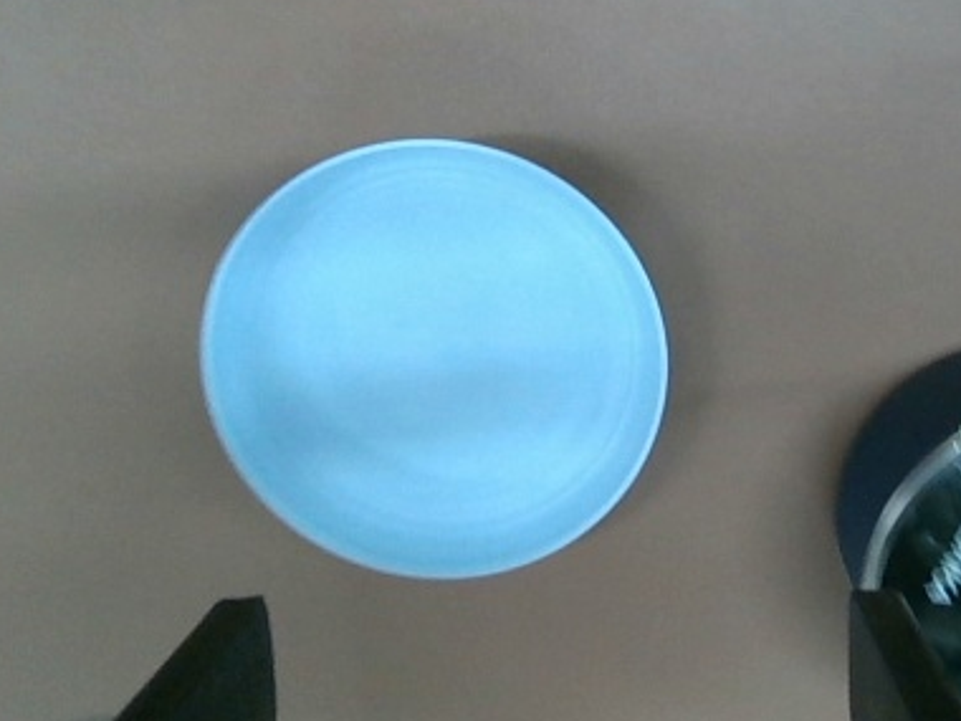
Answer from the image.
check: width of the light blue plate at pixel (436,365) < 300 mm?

yep

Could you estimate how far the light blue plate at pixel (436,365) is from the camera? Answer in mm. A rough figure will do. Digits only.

438

